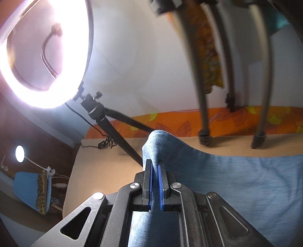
Of the spot at [107, 53] and the spot at [120, 185], which one is farther from the camera?
the spot at [120, 185]
How far does the spot at [74, 154] sit from the spot at [107, 53]?
61.1 inches
Please tell me the depth of the spot at [73, 117] as seen from the camera.
23.7 inches
